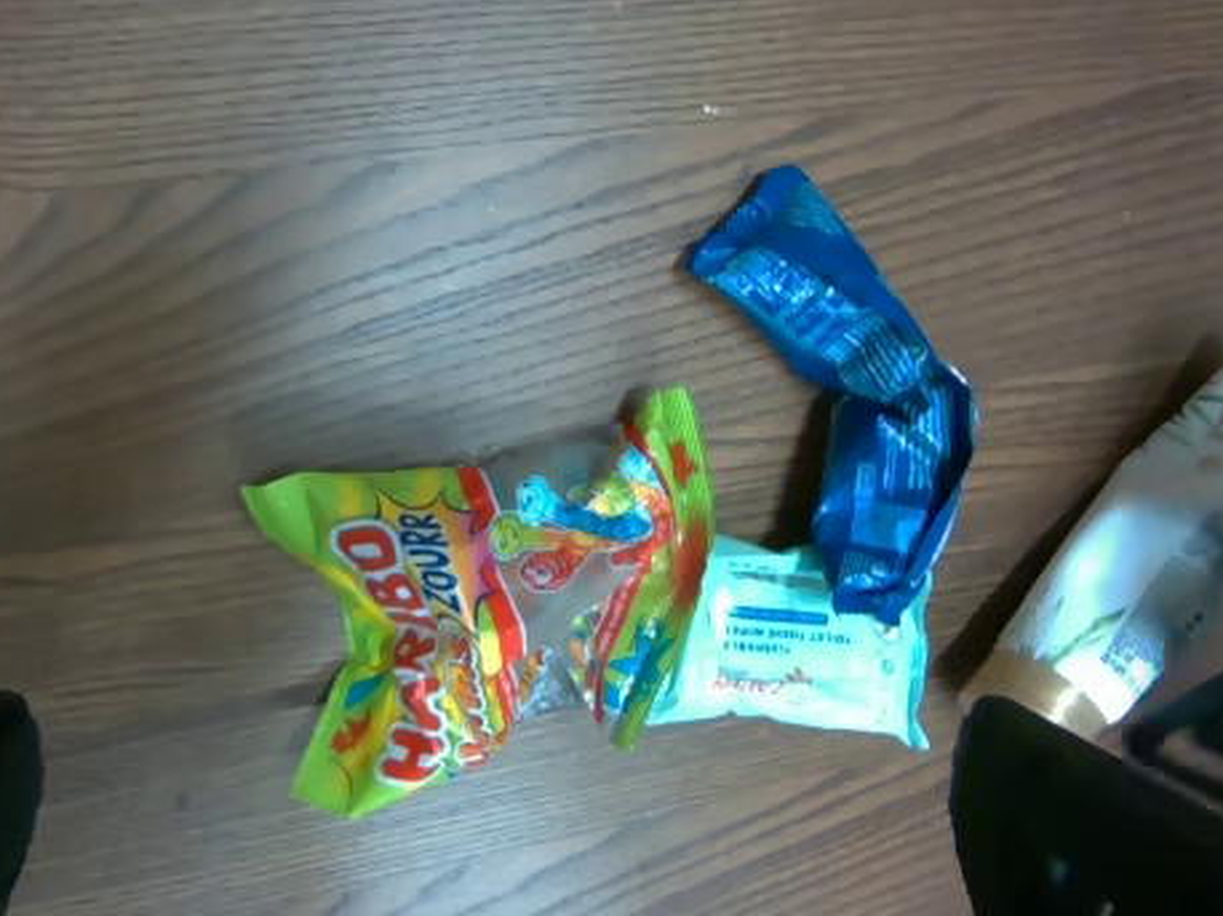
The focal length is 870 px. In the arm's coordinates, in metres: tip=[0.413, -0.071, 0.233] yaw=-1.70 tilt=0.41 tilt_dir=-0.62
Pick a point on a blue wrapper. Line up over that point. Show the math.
Blue wrapper: at (781, 257)
Going straight down, the gripper lands at: (361, 476)
Error right in the picture ≈ 0.154 m
Error up in the picture ≈ 0.079 m
Picture right, in the arm's axes = (cos(yaw), sin(yaw)) = (cos(-1.70), sin(-1.70)) = (-0.129, -0.992)
Picture up, in the arm's axes = (-sin(yaw), cos(yaw)) = (0.992, -0.129)
Move = error right × picture right + error up × picture up = 0.154 × (-0.129, -0.992) + 0.079 × (0.992, -0.129) = (0.059, -0.163) m
Target = tip + move = (0.413, -0.071) + (0.059, -0.163) = (0.472, -0.234) m
Length of the move = √(0.059² + (-0.163)²) = 0.173 m
Lined up before the move (within 0.02 m)? 0.173 ≥ 0.02, so no
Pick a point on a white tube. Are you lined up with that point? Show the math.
White tube: at (1125, 594)
Going straight down, the gripper lands at: (361, 476)
Error right in the picture ≈ 0.315 m
Error up in the picture ≈ -0.054 m
Picture right, in the arm's axes = (cos(yaw), sin(yaw)) = (cos(-1.70), sin(-1.70)) = (-0.129, -0.992)
Picture up, in the arm's axes = (-sin(yaw), cos(yaw)) = (0.992, -0.129)
Move = error right × picture right + error up × picture up = 0.315 × (-0.129, -0.992) + (-0.054) × (0.992, -0.129) = (-0.094, -0.306) m
Target = tip + move = (0.413, -0.071) + (-0.094, -0.306) = (0.319, -0.377) m
Length of the move = √((-0.094)² + (-0.306)²) = 0.320 m
Lined up (within 0.02 m)? 0.320 ≥ 0.02, so no
